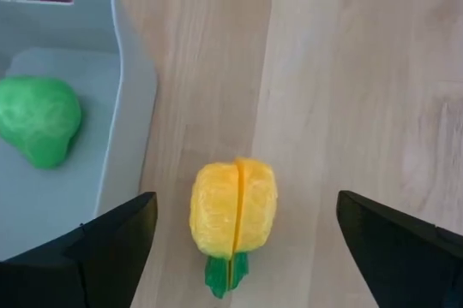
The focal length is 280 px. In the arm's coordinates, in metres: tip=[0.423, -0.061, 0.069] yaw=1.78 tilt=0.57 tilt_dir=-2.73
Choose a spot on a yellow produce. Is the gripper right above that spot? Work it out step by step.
Yellow produce: at (234, 208)
Going straight down, the gripper lands at: (248, 203)
Offset right in the image ≈ -0.008 m
Offset up in the image ≈ -0.002 m
Image right, in the arm's axes = (cos(yaw), sin(yaw)) = (cos(1.78), sin(1.78)) = (-0.208, 0.978)
Image up, in the arm's axes = (-sin(yaw), cos(yaw)) = (-0.978, -0.208)
Move = offset right * image right + offset up * image up = -0.008 * (-0.208, 0.978) + (-0.002) * (-0.978, -0.208) = (0.004, -0.007) m
New position = tip + move = (0.423, -0.061) + (0.004, -0.007) = (0.427, -0.068) m
Distance to move = sqrt(0.004^2 + (-0.007)^2) = 0.008 m
Lined up (within 0.02 m)? 0.008 < 0.02, so yes
